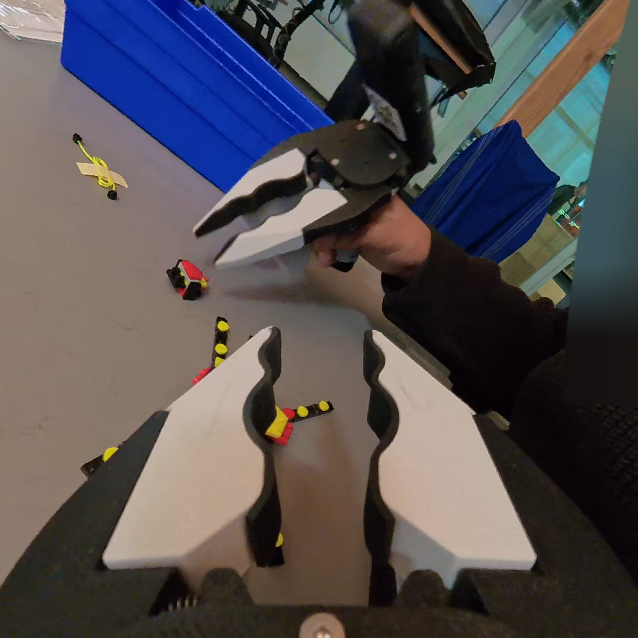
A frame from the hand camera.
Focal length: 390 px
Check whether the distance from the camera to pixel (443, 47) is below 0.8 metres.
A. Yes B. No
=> B
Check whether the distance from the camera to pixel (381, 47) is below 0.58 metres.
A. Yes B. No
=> A
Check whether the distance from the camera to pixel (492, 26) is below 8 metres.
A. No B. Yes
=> B
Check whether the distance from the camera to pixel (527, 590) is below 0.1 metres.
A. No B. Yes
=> B
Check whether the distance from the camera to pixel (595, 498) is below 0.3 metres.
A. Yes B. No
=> A
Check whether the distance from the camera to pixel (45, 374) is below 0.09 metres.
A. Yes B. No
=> B
